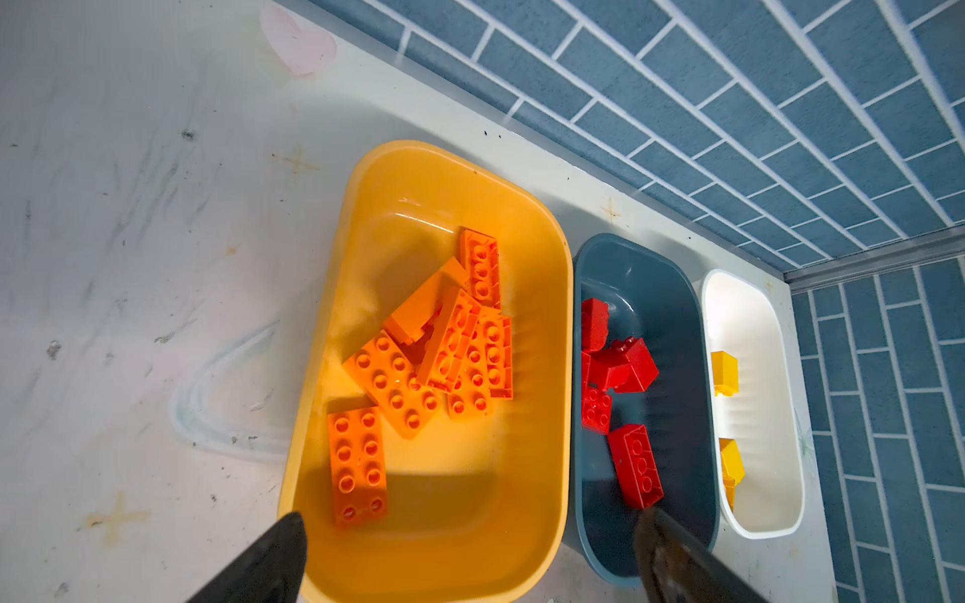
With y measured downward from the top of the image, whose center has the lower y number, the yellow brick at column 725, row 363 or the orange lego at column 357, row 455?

the yellow brick

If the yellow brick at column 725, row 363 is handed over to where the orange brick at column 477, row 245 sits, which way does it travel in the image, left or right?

left

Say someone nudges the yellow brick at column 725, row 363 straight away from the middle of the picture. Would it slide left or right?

right

